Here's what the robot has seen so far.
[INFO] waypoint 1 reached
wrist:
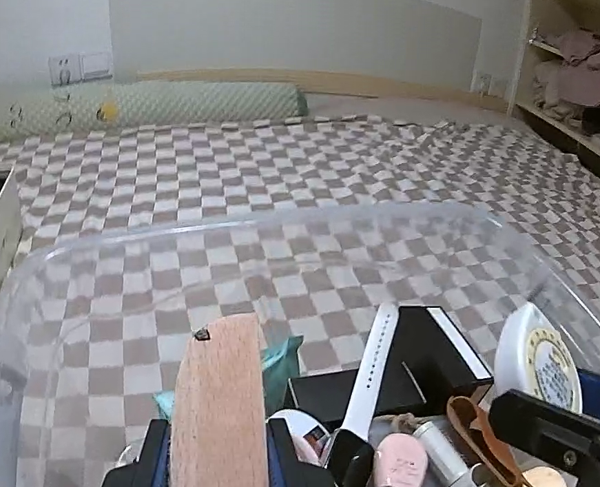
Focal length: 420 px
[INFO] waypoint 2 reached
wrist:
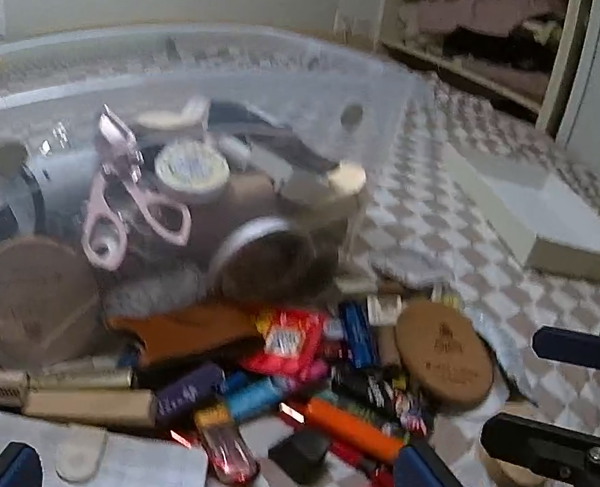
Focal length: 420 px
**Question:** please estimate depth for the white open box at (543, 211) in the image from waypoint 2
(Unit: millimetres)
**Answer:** Maybe 695 mm.

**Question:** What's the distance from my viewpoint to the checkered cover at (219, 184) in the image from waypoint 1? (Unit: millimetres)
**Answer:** It's about 738 mm away.

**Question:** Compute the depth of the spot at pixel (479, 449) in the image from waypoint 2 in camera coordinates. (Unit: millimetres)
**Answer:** The spot at pixel (479, 449) in the image from waypoint 2 sits about 255 mm away.

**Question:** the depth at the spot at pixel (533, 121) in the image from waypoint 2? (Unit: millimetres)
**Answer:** 1229 mm or so.

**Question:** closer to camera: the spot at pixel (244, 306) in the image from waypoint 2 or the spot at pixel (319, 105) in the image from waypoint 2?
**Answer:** Looks like the spot at pixel (319, 105) in the image from waypoint 2.

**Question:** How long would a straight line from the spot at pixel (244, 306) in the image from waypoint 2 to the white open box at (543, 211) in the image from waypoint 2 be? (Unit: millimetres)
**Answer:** Somewhere around 635 mm.

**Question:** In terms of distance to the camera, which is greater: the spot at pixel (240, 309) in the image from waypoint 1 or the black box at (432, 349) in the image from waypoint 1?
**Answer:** The spot at pixel (240, 309) in the image from waypoint 1 is more distant.

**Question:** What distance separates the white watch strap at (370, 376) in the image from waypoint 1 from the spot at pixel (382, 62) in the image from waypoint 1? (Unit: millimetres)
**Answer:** That's roughly 1162 mm.

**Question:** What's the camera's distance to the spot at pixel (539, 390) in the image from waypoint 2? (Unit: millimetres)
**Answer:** 317 mm.

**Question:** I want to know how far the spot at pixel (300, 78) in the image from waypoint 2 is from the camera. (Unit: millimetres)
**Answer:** I'd estimate 225 mm.

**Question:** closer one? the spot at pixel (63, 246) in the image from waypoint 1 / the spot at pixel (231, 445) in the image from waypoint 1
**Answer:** The spot at pixel (231, 445) in the image from waypoint 1.

